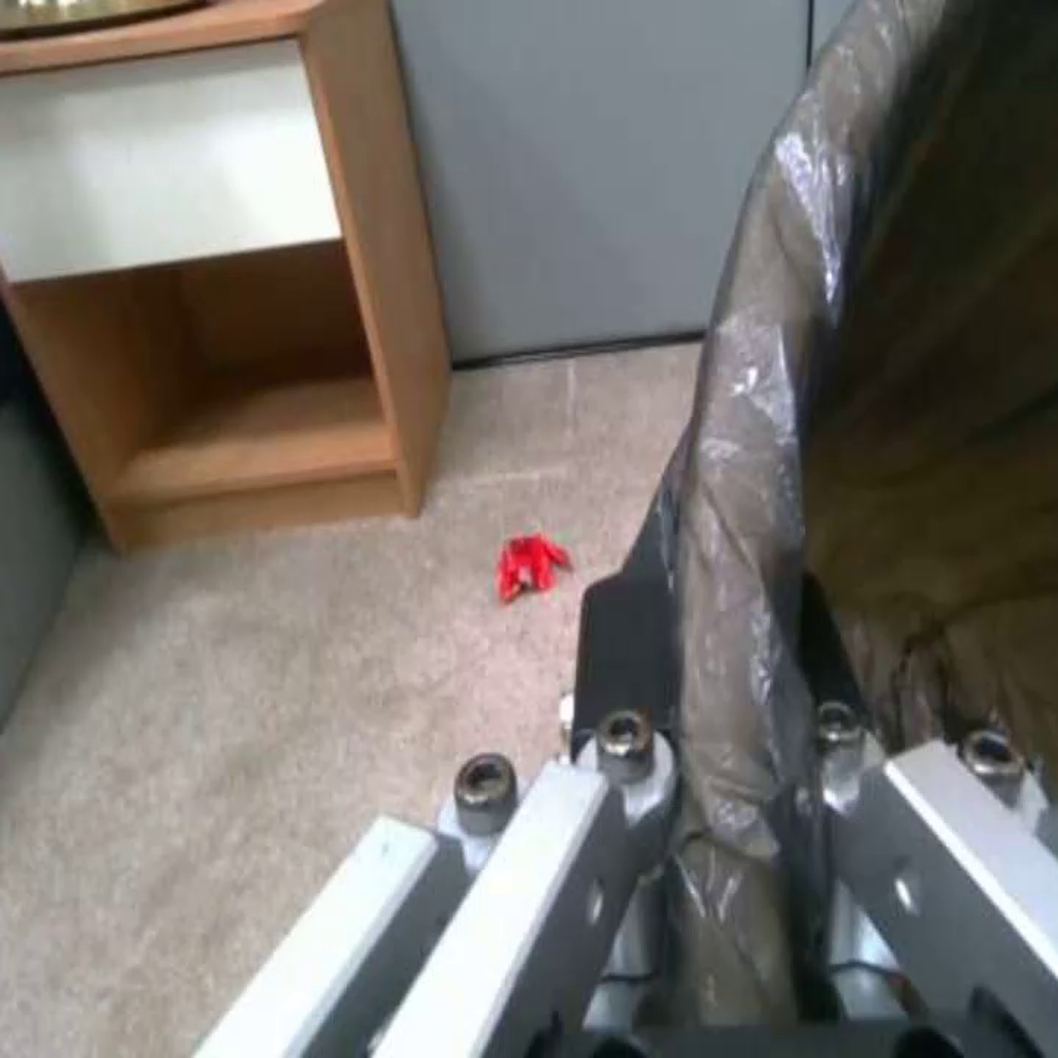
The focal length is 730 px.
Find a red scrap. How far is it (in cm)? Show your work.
Pixel: (528, 560)
Opposite edges: (497, 574), (565, 552)
Span in pixels = √((565 − 497)² + (574 − 552)²) = 71 px
Actual span ≈ 8.3 cm
Depth = focal length × actual span / span in pixels = 730 × 8.3 / 71 = 85.3 cm
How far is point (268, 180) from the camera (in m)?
0.756
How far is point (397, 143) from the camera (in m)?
0.972
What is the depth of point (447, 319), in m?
1.190
